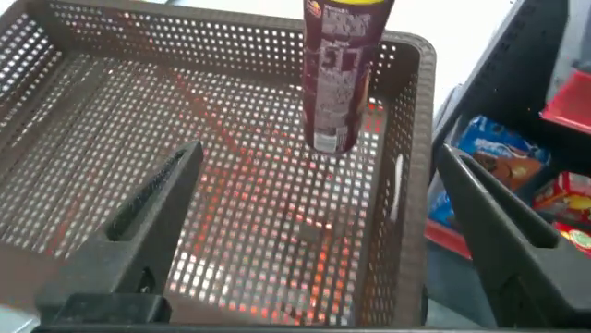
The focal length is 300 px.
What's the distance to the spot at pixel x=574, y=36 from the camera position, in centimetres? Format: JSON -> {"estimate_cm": 25.3}
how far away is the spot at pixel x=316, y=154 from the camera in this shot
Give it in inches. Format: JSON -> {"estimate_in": 14.7}
